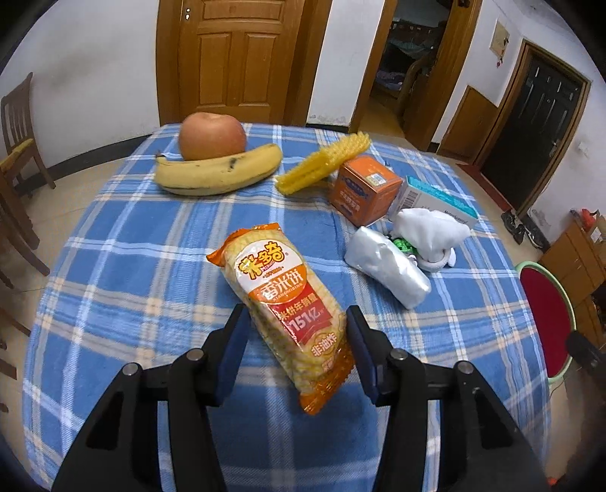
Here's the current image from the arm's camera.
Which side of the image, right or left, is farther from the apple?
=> right
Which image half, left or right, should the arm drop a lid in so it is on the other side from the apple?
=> right
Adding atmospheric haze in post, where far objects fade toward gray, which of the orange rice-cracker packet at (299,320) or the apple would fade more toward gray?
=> the apple
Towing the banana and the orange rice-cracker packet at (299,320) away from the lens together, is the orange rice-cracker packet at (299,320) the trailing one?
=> yes
